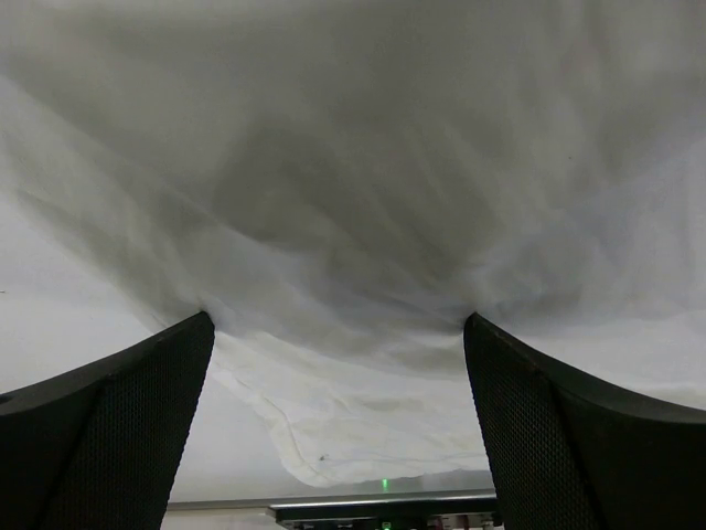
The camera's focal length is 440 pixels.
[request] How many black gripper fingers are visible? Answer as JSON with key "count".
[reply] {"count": 2}
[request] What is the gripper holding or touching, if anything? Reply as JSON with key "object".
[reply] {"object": "white cloth"}
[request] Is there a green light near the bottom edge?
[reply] Yes, there is.
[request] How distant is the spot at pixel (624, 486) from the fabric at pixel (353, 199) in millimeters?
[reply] A string stretched from the fabric at pixel (353, 199) to the spot at pixel (624, 486) would measure 75 mm.
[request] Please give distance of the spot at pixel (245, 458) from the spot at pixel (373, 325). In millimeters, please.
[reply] Going straight from the spot at pixel (245, 458) to the spot at pixel (373, 325) covers 178 mm.
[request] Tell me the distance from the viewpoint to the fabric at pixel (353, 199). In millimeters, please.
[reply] The fabric at pixel (353, 199) appears at a camera distance of 105 mm.
